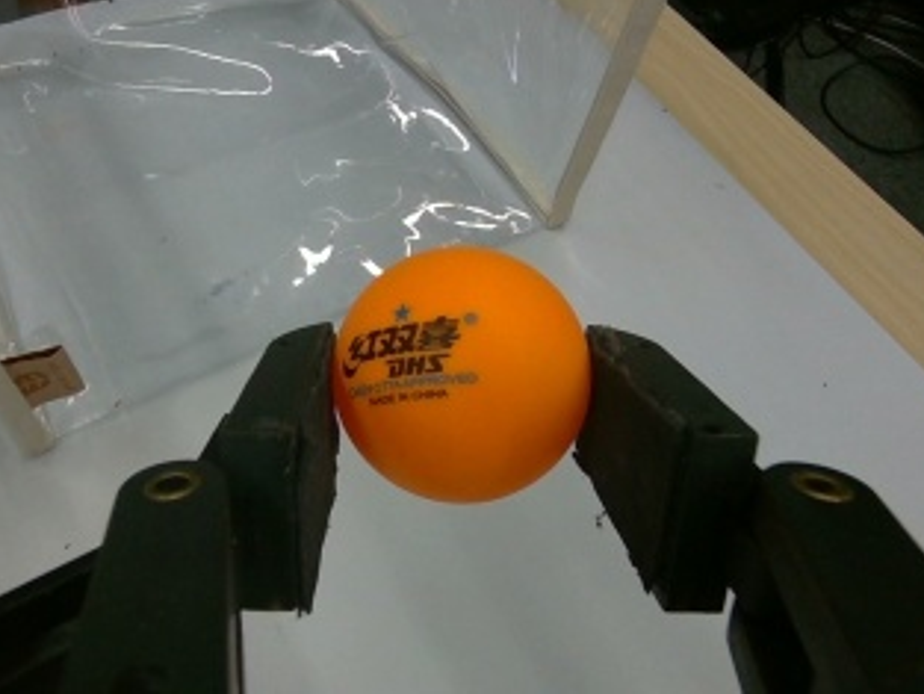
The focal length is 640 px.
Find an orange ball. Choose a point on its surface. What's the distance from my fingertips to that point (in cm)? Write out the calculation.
Where the fingertips would meet: pixel (457, 376), depth ≈ 11.2 cm
Orange ball: pixel (462, 355), depth ≈ 6.9 cm
Ahead = object depth − fingertip depth = 6.9 − 11.2 = -4.3 cm
Right of the fingertips ≈ -0.3 cm
Down from the fingertips ≈ -0.5 cm
Total distance = √(ahead² + right² + down²) = √((-4.3)² + (-0.3)² + (-0.5)²) = 4.3 cm
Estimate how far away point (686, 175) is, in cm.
33.7
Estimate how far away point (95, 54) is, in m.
0.331
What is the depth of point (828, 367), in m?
0.288
